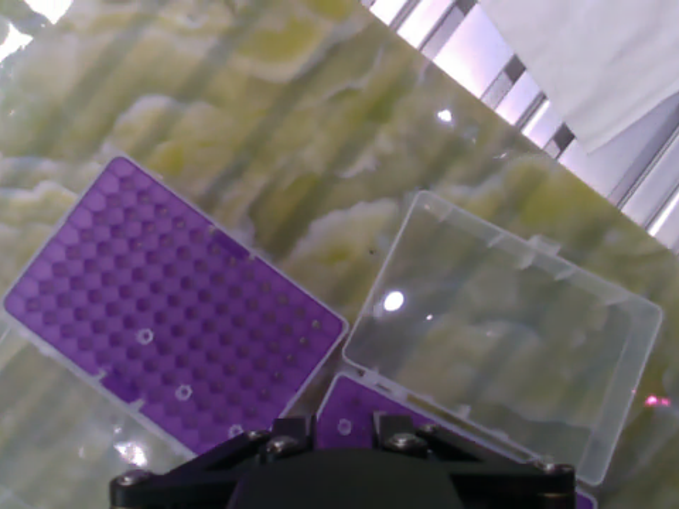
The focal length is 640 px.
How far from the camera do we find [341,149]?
31.6cm

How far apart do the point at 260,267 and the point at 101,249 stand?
6.6 centimetres

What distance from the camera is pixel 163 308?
268 mm

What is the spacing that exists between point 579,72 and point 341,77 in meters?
0.119

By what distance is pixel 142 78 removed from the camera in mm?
316

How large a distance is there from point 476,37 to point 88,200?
0.653 feet

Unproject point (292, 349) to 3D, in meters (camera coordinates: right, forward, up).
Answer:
(-0.020, 0.270, -0.040)

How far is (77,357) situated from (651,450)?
0.271m

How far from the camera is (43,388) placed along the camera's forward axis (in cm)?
31.3

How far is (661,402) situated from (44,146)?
0.327 metres

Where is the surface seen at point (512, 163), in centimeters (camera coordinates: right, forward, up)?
(8.6, 31.6, 4.5)

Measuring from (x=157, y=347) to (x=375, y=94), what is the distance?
158 mm

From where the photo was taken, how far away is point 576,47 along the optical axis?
318mm

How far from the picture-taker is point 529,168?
31.6 centimetres

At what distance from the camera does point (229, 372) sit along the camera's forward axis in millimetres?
268

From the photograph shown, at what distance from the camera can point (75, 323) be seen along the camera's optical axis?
0.268 meters

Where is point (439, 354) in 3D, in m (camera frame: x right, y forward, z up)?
(0.049, 0.313, -0.049)

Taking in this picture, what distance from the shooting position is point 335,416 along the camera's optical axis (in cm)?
26.6
